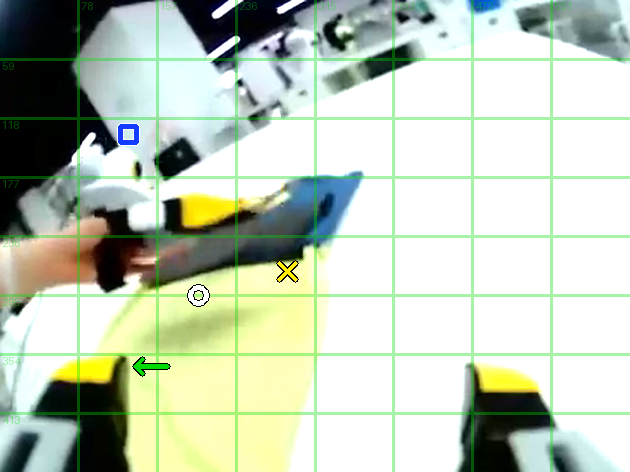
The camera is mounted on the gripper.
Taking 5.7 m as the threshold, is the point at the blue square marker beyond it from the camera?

Nope.

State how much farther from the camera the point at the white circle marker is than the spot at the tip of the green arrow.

The point at the white circle marker is farther by 0.064 m.

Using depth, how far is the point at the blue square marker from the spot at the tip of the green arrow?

The distance is about 3.295 m.

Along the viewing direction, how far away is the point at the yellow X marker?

Depth: 0.305 m.

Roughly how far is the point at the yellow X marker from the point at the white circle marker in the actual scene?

It comes to 0.122 m.

